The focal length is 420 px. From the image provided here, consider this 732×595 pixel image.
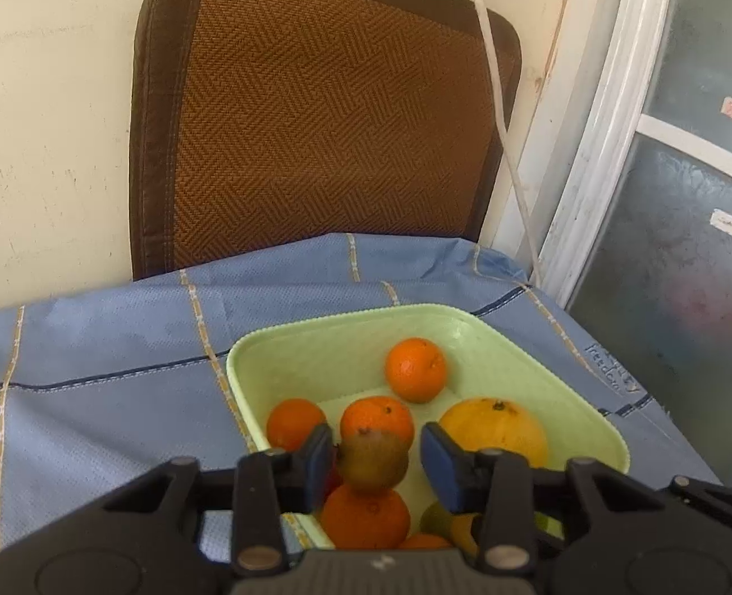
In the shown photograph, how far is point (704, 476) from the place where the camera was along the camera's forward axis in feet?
0.77

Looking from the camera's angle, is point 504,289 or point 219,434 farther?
point 504,289

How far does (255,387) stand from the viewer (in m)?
0.21

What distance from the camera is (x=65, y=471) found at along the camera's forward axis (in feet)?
0.54

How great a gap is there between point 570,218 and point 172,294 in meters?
0.43

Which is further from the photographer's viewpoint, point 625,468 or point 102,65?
point 102,65

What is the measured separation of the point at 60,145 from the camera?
0.24m

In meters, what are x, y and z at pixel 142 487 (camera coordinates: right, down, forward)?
(-0.051, 0.041, 0.077)

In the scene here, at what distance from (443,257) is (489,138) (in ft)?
0.48

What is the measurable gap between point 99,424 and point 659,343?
0.52 metres

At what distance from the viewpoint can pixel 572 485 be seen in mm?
79

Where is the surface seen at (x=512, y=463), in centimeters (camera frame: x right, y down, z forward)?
(3.5, 3.9, 8.9)

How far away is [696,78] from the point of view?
0.29 metres

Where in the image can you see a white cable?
[495,79]

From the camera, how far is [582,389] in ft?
1.02

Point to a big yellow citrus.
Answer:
(495,424)

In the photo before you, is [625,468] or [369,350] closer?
[625,468]

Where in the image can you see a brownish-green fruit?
(375,457)

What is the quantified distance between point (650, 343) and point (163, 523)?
1.592 feet

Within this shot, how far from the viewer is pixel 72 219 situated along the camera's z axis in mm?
272

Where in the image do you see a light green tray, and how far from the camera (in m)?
[568,392], 0.223 m
